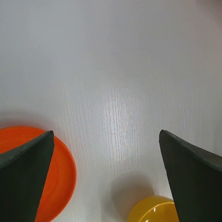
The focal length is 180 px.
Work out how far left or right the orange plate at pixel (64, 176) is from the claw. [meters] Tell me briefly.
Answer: That's 0.064 m left.
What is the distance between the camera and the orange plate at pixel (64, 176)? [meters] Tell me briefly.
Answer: Maybe 0.269 m.
